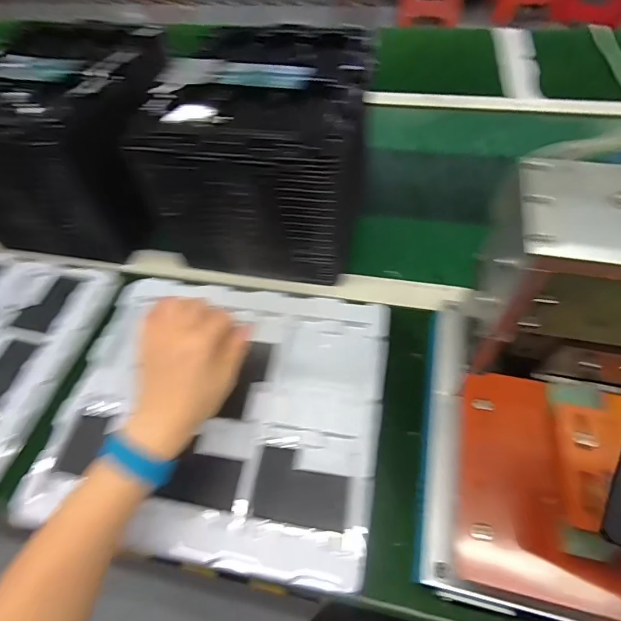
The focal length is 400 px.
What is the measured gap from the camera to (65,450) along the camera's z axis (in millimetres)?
392

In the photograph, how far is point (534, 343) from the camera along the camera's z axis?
11.12 inches

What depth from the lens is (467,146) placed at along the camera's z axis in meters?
0.718

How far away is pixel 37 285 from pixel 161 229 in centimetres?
18.9

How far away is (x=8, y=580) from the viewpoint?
264 millimetres

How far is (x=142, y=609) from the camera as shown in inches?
34.46

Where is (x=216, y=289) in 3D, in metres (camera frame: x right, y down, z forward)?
(-0.117, -0.026, 0.490)

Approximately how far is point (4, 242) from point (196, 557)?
1.721 ft

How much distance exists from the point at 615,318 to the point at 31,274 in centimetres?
62.5

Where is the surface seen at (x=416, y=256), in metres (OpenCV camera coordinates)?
(0.140, -0.071, 0.520)

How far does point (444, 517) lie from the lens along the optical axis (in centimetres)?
30.0

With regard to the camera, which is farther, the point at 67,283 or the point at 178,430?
the point at 67,283

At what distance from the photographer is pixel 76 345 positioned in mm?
464

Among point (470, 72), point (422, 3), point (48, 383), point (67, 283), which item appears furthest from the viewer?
point (422, 3)

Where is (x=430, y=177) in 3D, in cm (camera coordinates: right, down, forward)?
(18.4, -20.5, 60.8)

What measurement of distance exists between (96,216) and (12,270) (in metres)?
0.160

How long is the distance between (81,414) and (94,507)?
14.9cm

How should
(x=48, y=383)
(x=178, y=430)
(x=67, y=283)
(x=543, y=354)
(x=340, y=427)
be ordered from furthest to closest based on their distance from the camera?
(x=67, y=283) → (x=48, y=383) → (x=340, y=427) → (x=178, y=430) → (x=543, y=354)

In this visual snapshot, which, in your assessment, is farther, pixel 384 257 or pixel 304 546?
pixel 384 257

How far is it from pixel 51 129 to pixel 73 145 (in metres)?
0.024

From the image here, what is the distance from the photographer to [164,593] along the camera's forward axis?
89.8cm

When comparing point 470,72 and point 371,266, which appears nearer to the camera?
point 371,266

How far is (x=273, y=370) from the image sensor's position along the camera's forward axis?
0.424 meters
